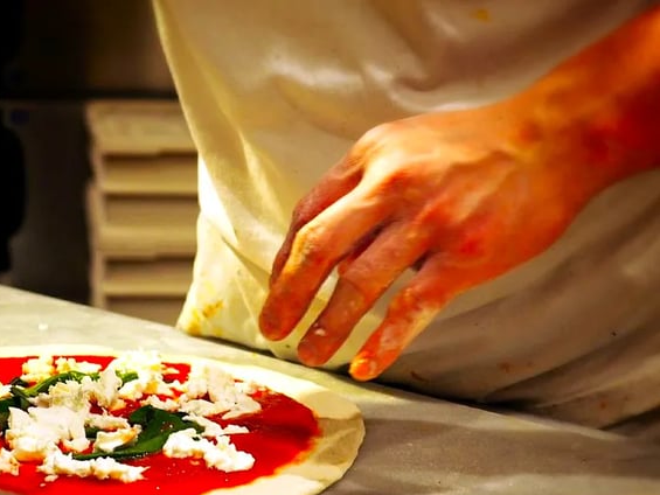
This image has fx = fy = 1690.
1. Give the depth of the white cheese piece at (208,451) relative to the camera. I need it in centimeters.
Approximately 100.4 centimeters.
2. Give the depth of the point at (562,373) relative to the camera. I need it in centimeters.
Approximately 118.5 centimeters.
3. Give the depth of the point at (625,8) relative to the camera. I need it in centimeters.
Approximately 111.4 centimeters.
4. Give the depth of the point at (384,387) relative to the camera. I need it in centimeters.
Approximately 121.7 centimeters.
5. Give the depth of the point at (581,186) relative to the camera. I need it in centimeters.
Approximately 100.3 centimeters.
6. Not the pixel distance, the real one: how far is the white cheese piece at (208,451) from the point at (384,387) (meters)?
Approximately 0.246 meters.
